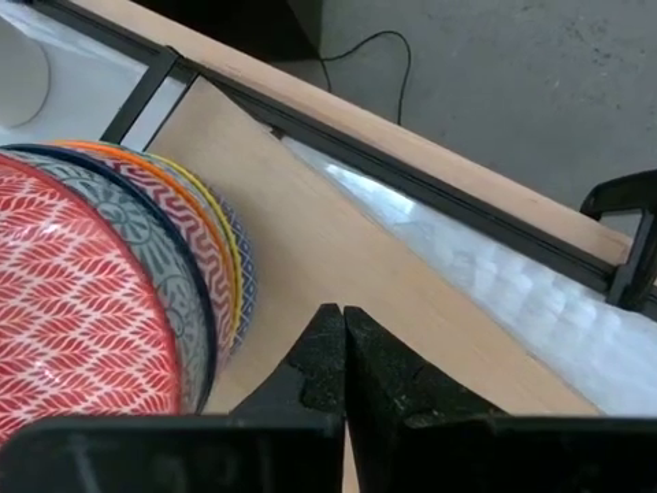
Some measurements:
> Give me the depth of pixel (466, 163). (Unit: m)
0.362
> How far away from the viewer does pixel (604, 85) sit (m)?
1.115
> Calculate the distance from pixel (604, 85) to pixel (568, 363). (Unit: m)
1.023
